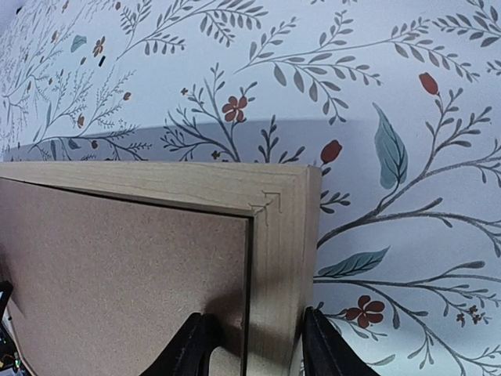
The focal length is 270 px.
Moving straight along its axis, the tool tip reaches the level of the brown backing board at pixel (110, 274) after 1 inch.
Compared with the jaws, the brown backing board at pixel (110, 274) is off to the left.
